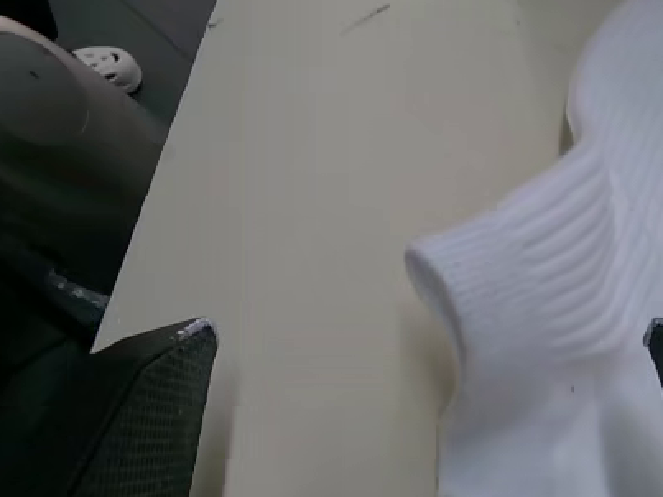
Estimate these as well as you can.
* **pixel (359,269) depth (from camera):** 13.0 centimetres
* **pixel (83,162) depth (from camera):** 31.2 centimetres
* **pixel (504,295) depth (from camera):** 11.1 centimetres
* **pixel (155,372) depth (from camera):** 8.0 centimetres
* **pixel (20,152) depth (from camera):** 28.6 centimetres
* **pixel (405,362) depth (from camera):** 11.9 centimetres
